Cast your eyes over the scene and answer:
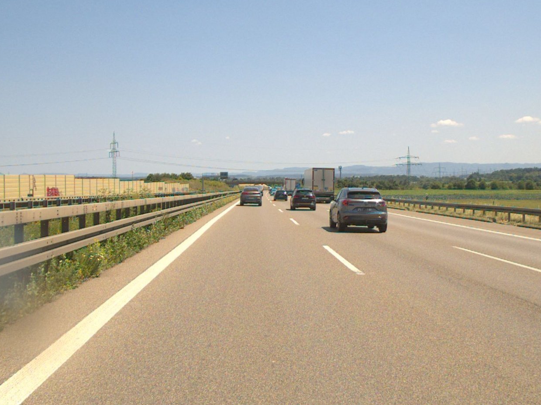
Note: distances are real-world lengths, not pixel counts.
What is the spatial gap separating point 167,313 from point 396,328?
272 centimetres

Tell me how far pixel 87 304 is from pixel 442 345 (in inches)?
181

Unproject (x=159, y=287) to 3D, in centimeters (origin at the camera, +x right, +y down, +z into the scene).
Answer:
(-169, 124, 1080)

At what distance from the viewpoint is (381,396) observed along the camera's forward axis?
5.34m

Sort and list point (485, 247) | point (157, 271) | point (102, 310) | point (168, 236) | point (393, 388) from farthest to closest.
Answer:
1. point (168, 236)
2. point (485, 247)
3. point (157, 271)
4. point (102, 310)
5. point (393, 388)

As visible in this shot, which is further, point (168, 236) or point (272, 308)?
point (168, 236)

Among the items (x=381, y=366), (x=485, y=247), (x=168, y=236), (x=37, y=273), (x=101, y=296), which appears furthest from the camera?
(x=168, y=236)

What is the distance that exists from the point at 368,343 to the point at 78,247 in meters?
6.69

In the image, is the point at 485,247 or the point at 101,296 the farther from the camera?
the point at 485,247

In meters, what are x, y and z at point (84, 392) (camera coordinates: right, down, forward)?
(-1.40, 1.36, 5.32)

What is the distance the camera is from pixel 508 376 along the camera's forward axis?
5.92 m

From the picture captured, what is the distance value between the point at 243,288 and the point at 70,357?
15.2 ft

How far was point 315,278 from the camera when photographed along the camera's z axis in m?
12.1

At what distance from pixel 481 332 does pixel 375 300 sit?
2.29m

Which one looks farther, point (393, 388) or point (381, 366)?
point (381, 366)

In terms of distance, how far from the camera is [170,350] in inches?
264

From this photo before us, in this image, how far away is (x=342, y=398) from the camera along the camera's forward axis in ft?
16.8

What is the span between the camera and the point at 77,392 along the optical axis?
535cm

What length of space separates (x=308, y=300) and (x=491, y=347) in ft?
10.7

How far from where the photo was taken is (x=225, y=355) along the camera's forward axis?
6.51 metres

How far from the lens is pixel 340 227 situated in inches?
1090

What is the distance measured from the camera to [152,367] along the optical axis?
602 centimetres

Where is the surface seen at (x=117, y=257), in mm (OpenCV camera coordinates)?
(-3156, 1079, 14541)
